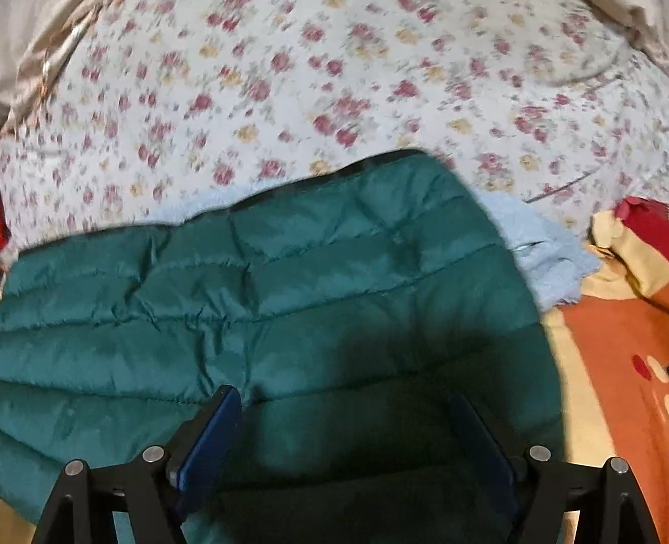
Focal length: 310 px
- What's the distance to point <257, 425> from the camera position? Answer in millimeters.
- approx. 116 millimeters
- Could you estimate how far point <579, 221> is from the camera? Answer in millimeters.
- approx. 331 millimeters
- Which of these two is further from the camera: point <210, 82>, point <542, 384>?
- point <210, 82>
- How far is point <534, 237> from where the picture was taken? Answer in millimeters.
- approx. 267 millimeters
